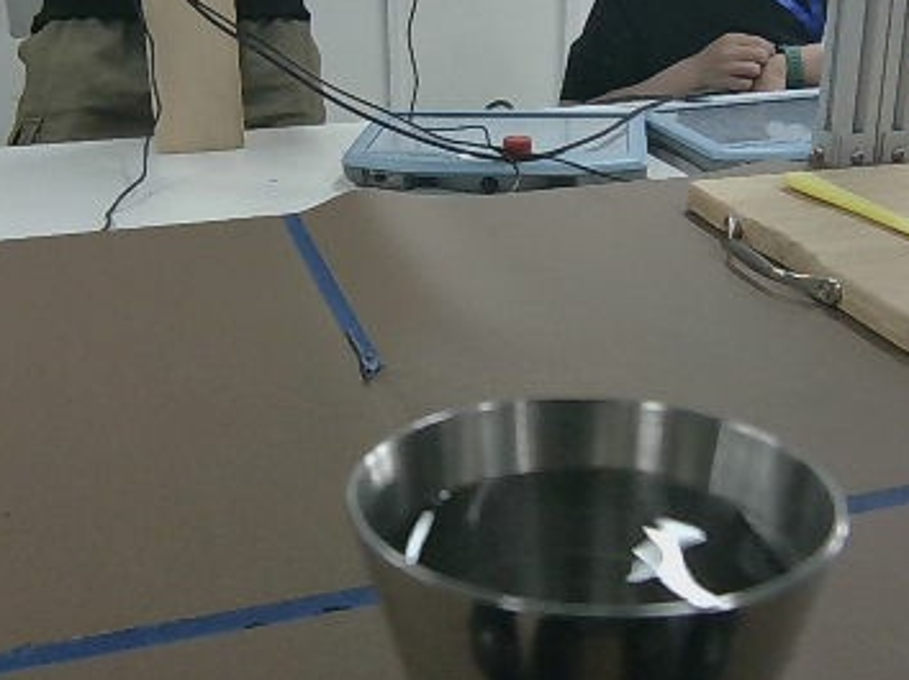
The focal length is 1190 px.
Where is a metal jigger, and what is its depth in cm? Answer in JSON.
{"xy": [599, 568], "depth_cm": 20.1}
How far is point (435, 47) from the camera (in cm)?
269.4
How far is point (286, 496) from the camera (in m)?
0.421
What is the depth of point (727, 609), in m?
0.160
